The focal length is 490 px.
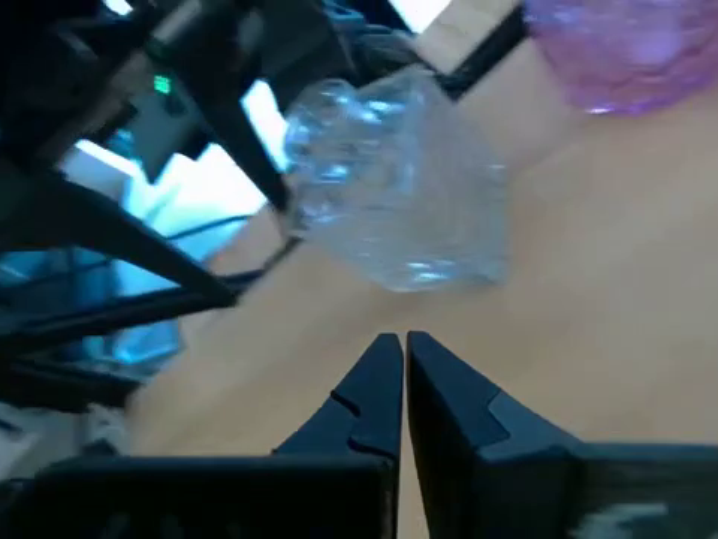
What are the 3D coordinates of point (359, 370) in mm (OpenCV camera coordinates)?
(0, 17, 84)

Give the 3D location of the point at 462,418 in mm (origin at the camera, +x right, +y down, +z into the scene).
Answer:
(14, 20, 67)

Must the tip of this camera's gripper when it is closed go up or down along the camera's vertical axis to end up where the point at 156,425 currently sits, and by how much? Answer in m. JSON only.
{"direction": "down", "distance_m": 0.080}

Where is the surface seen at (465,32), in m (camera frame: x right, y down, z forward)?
(0.105, -0.233, 0.477)

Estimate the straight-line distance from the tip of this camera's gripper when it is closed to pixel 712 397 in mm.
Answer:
94

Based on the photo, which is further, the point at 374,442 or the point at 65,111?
the point at 65,111

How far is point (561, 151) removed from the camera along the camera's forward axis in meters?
0.193

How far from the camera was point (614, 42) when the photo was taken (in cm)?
15.7

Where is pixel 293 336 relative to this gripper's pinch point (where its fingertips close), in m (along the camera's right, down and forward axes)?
(-0.043, 0.016, 0.143)

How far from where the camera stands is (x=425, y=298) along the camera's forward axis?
208 millimetres

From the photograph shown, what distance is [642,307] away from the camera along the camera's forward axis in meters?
0.154

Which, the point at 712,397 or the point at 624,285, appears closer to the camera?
the point at 712,397

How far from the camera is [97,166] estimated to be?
310.9 centimetres

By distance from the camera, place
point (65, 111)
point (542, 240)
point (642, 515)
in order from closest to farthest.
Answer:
point (642, 515) < point (65, 111) < point (542, 240)

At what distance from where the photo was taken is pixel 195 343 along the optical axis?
1.008 ft

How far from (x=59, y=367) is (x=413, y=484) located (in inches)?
13.86

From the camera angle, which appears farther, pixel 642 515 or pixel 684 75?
pixel 684 75

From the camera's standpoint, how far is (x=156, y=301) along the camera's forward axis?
1.321 feet

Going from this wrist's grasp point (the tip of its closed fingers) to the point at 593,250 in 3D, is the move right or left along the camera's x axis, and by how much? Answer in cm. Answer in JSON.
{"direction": "right", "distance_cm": 7.2}

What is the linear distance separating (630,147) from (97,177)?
350.6 cm

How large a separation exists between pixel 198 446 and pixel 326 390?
0.097m

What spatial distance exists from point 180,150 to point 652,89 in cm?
64.6

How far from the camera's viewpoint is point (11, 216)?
147 millimetres

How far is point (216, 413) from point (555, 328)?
0.188 meters

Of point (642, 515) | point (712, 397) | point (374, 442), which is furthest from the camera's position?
point (712, 397)

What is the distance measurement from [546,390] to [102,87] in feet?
0.585

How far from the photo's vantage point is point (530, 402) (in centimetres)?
16.5
